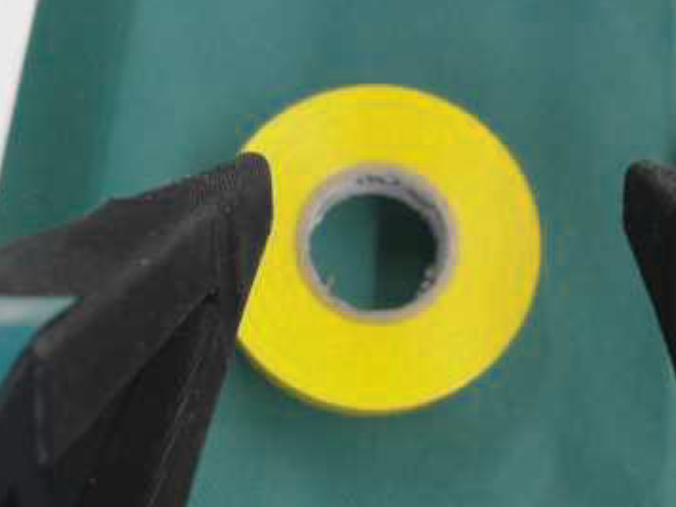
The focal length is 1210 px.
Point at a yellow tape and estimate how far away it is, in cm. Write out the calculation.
Location: (399, 143)
Edges: (385, 412), (395, 87)
Apparent size = sqrt((395 - 385)^2 + (412 - 87)^2) = 325 px
Physical size: about 7.4 cm
Depth = focal length * physical size / apparent size = 1210 * 7.4 / 325 = 27.6 cm
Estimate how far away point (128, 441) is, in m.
0.133
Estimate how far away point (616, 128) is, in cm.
30.5
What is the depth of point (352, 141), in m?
0.276
